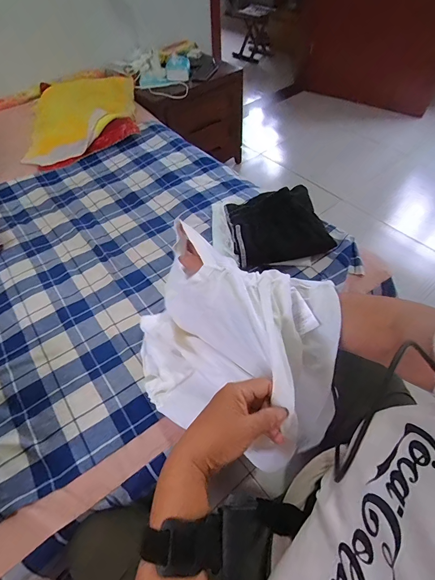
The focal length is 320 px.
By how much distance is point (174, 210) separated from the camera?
888 mm

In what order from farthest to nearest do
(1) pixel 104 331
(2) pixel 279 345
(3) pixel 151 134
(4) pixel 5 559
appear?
(3) pixel 151 134
(1) pixel 104 331
(4) pixel 5 559
(2) pixel 279 345

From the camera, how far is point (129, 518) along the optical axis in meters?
0.527

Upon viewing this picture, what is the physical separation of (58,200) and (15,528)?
2.614 feet

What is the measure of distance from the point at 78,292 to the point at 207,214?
1.267ft

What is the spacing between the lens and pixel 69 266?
0.791 meters

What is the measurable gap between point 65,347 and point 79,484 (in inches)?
9.99

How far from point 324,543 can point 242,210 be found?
0.602 m

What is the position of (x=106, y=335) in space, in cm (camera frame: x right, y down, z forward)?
(-22.9, 9.4, 65.7)

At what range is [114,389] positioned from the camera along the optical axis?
0.589m

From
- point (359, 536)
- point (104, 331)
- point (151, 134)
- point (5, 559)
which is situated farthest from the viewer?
point (151, 134)

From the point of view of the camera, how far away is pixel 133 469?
0.524m

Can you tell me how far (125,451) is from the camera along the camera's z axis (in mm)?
529

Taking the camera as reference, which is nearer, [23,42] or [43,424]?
[43,424]

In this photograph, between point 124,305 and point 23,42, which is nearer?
point 124,305

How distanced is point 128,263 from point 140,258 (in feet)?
0.107

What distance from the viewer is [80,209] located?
911mm

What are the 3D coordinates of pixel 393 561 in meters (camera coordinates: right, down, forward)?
(0.119, 0.183, 0.214)

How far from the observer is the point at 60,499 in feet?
1.636

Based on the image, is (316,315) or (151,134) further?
(151,134)

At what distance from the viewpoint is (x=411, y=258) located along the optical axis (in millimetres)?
1365

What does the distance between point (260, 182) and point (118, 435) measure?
162.8 centimetres

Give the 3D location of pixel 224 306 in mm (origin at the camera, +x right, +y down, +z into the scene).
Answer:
(9, 22, 432)
